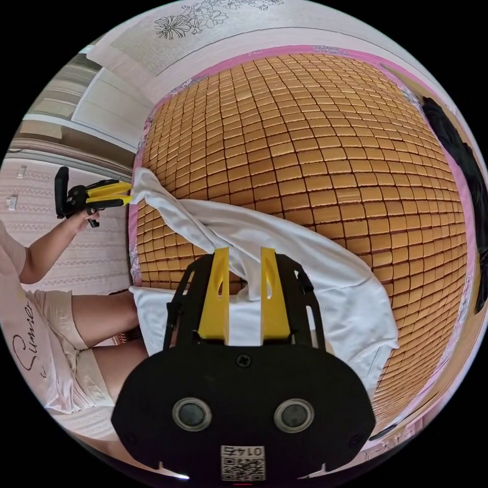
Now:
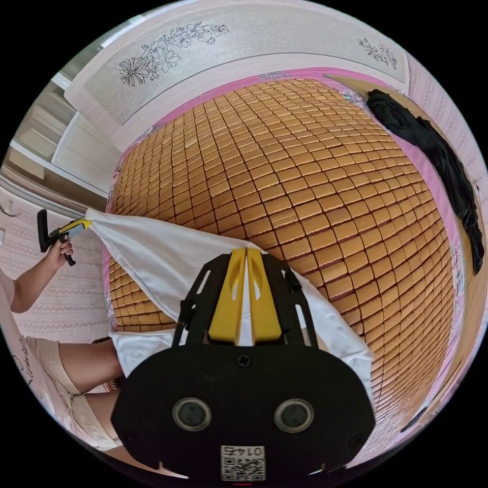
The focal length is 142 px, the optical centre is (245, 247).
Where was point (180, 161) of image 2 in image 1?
[231, 113]
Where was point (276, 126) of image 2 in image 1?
[341, 101]
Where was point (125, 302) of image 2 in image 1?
[156, 256]
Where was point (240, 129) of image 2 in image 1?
[302, 94]
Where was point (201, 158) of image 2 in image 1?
[257, 114]
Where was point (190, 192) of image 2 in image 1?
[246, 147]
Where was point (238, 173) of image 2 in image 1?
[303, 138]
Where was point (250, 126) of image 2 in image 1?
[313, 93]
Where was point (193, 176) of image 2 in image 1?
[249, 131]
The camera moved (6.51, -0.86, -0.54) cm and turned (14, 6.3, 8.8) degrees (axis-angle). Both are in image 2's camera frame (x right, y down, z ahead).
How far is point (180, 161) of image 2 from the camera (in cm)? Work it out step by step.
Match in image 1: (231, 113)
Lens distortion: too large to triangulate
Estimated depth ≈ 31.0 cm
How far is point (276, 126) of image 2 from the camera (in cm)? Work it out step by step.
Match in image 1: (341, 101)
Lens distortion: too large to triangulate
Estimated depth ≈ 26.4 cm
